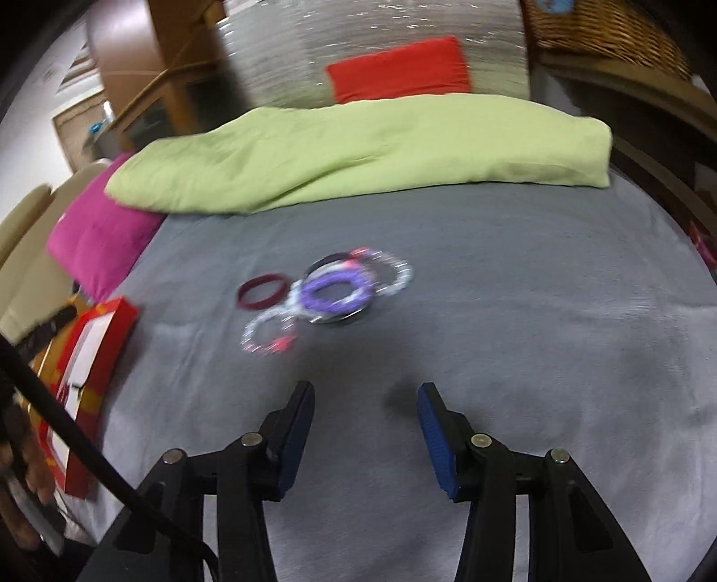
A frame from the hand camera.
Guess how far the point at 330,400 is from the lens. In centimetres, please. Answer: 16.3 centimetres.
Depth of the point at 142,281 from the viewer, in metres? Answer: 0.344 metres.
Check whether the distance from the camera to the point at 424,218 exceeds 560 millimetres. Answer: No.
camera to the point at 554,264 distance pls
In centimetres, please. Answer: 19.2 centimetres.
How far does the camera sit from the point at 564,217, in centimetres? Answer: 22.8 centimetres.
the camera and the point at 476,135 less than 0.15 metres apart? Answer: No.
